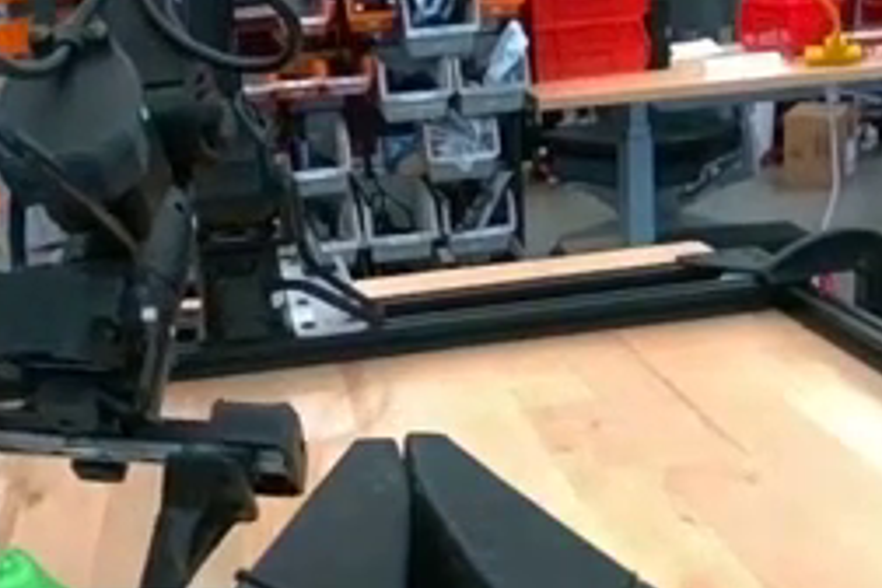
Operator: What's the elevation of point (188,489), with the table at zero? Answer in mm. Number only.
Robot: 53
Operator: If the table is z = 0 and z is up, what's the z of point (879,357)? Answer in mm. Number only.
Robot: 0
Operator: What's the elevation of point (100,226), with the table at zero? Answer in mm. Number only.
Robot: 152
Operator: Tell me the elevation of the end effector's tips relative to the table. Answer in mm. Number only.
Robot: 201
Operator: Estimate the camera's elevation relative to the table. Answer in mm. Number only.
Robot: 254
